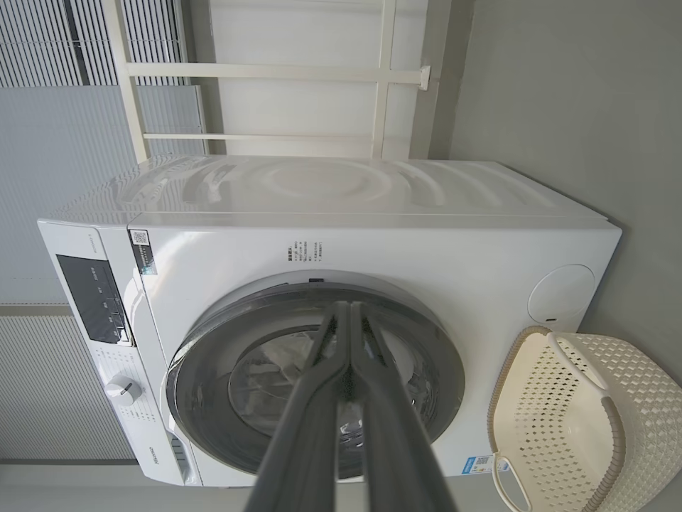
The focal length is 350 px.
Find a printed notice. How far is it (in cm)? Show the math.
Location: (306, 251)
Opposite edges: (287, 251), (322, 251)
Size in pixels = 322 − 287 = 35 px
Real size ≈ 4.6 cm
Depth = focal length × real size / size in pixels = 350 × 4.6 / 35 = 46.0 cm
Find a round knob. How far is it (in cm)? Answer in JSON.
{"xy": [123, 390], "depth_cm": 54.4}
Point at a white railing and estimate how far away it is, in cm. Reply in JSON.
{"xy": [382, 75], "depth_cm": 102.3}
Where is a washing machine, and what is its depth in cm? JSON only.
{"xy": [208, 251], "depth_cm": 44.4}
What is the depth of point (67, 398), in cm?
155.1
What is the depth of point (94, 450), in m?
1.708
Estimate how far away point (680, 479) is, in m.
0.394
